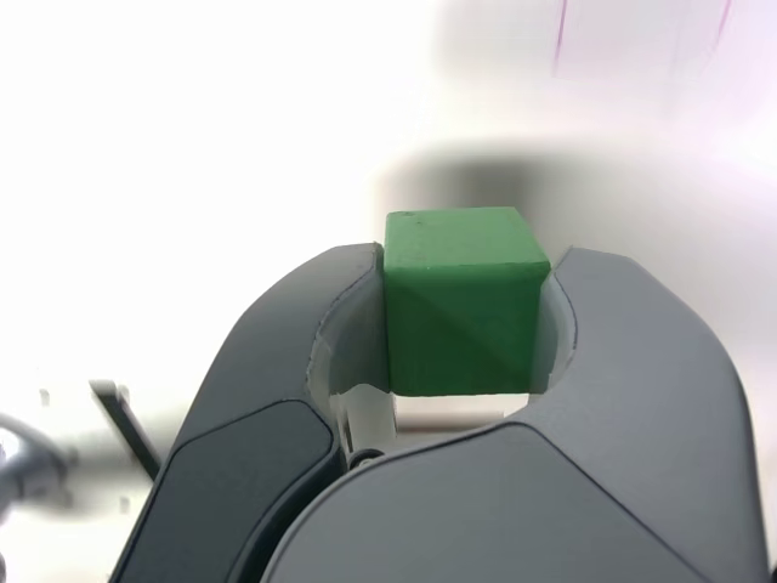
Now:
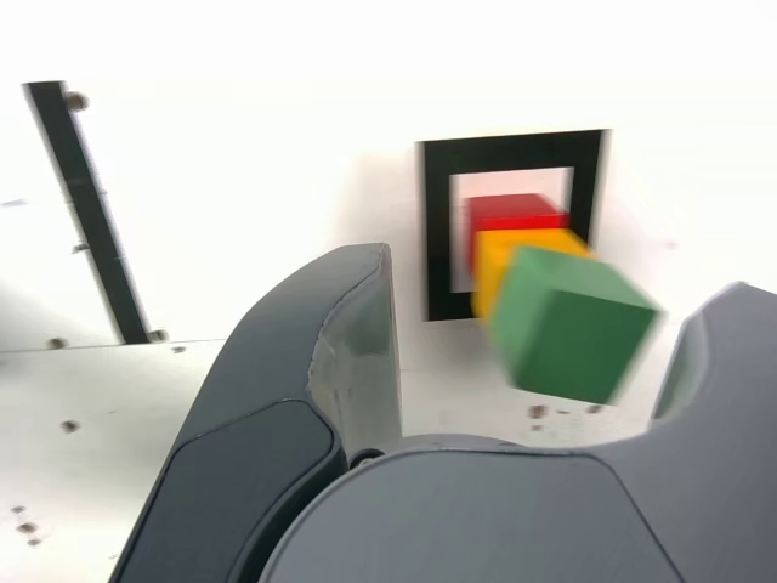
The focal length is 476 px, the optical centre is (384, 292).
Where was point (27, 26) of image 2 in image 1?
[87, 356]
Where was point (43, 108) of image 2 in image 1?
[101, 393]
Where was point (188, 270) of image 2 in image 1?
hidden
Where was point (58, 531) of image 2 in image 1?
out of view
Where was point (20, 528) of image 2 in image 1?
out of view
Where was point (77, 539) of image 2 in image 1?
out of view
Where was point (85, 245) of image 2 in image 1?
[136, 457]
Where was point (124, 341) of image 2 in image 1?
hidden
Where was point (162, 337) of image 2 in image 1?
hidden
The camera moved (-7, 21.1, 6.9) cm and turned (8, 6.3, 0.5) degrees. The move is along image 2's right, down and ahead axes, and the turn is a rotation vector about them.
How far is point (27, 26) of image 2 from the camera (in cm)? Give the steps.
Match in image 1: (87, 356)
Lens distortion: small
Without the rotation = (87, 356) rotated by (-8, -6.3, -0.5) degrees = (-2, 437)
Disparity in y = 437 - 26 = 411 px
Pixels from centre = 437 - 292 = 145 px
Depth = (focal length × move down - pixels from centre × move ahead) / disparity = (476 × 21.1 - 145 × 6.9) / 411 = (10043.6 - 1000.5) / 411 = 9043.1 / 411 = 22.0 cm
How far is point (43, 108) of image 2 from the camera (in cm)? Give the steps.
Match in image 1: (101, 393)
Lens distortion: small
Without the rotation = (101, 393) rotated by (-8, -6.3, -0.5) degrees = (11, 479)
Disparity in y = 479 - 108 = 371 px
Pixels from centre = 479 - 292 = 187 px
Depth = (focal length × move down - pixels from centre × move ahead) / disparity = (476 × 21.1 - 187 × 6.9) / 371 = (10043.6 - 1290.3) / 371 = 8753.3 / 371 = 23.6 cm
